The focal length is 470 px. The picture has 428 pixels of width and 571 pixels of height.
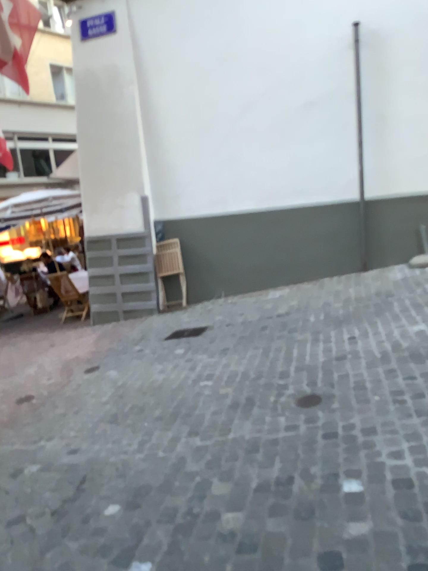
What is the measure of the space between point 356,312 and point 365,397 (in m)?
1.79

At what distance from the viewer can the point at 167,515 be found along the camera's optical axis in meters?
2.25

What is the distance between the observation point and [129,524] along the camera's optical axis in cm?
224

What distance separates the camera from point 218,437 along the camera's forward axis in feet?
9.48

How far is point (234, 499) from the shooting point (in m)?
2.26

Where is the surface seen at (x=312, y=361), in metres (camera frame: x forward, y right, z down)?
(3.72, 0.78, 0.65)

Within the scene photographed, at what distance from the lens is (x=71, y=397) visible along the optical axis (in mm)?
4297

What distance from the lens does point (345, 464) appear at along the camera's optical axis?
7.60ft

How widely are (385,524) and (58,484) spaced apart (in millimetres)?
1881

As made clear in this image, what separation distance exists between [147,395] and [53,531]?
5.29 ft

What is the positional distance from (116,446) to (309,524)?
155cm

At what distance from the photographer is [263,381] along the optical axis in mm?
3580

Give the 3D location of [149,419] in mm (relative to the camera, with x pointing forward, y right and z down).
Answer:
(3395, -459, 1009)

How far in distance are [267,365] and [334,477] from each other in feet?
5.51

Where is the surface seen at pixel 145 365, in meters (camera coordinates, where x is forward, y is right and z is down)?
(4.70, -0.68, 0.86)

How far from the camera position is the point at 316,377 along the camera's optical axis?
3.40 meters

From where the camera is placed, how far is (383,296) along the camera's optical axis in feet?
15.7
